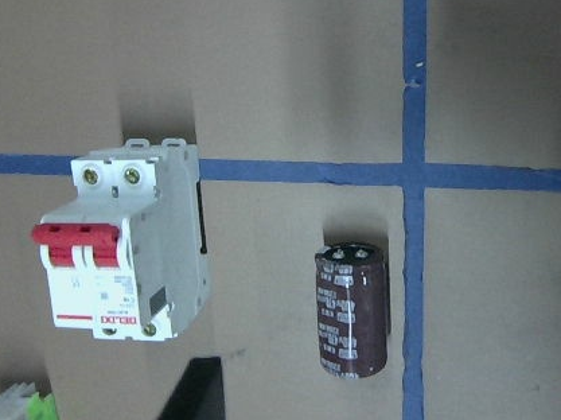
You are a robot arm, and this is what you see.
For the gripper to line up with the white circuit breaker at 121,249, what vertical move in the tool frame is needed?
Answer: 0.5 inches up
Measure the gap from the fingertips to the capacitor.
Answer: about 3.9 inches
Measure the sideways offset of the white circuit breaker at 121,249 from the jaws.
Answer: 3.9 inches to the left
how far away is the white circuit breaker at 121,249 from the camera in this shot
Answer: about 8.9 inches
